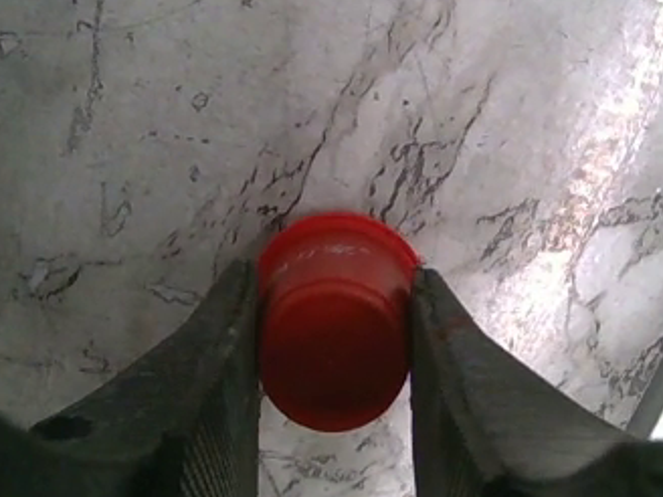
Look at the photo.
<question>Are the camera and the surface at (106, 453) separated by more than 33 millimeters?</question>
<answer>Yes.</answer>
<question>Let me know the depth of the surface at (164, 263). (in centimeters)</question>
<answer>17.0 centimeters.</answer>
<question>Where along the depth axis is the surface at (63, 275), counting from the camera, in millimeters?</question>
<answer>171 millimeters.</answer>
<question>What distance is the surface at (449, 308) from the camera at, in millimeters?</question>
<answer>116 millimeters.</answer>
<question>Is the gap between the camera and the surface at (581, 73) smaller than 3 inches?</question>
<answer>No.</answer>
